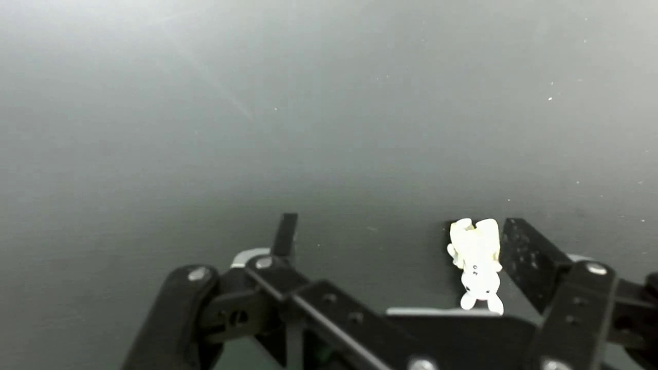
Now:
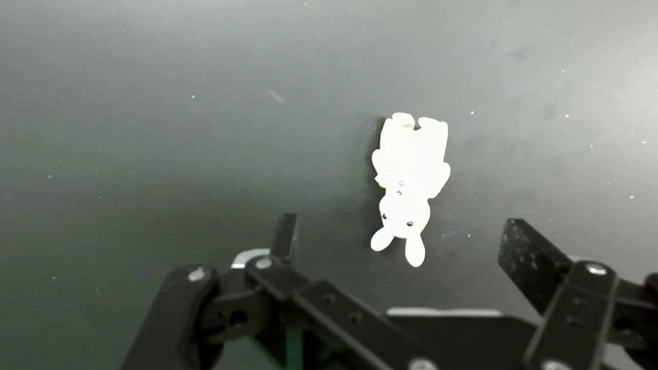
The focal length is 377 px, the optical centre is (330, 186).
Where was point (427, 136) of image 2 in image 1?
[484, 231]
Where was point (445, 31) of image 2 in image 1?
[476, 155]
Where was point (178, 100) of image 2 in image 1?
[311, 250]
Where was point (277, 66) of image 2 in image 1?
[369, 211]
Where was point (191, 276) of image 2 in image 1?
on the gripper
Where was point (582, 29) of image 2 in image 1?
[572, 123]
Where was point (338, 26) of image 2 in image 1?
[403, 174]
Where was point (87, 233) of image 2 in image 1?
hidden
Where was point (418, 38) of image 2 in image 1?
[459, 165]
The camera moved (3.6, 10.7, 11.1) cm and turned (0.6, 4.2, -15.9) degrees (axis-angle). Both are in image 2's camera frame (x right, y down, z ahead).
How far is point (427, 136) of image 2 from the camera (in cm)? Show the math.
Match in image 1: (484, 231)
Lens distortion: small
With the camera's turn undone = (484, 231) rotated by (-0.6, -4.2, 15.9) degrees = (435, 270)
Shift in y = 270 − 136 = 134 px
Pixels from centre = 270 − 186 = 84 px
Depth = (focal length × move down − pixels from centre × move ahead) ÷ shift = (377 × 10.7 − 84 × 11.1) ÷ 134 = (4033.9 − 932.4) ÷ 134 = 3101.5 ÷ 134 = 23.1 cm
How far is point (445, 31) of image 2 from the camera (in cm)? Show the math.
Match in image 1: (476, 155)
Lens distortion: small
With the camera's turn undone = (476, 155) rotated by (-0.6, -4.2, 15.9) degrees = (448, 196)
Shift in y = 196 − 31 = 165 px
Pixels from centre = 196 − 186 = 10 px
Depth = (focal length × move down − pixels from centre × move ahead) ÷ shift = (377 × 10.7 − 10 × 11.1) ÷ 165 = (4033.9 − 111) ÷ 165 = 3922.9 ÷ 165 = 23.8 cm
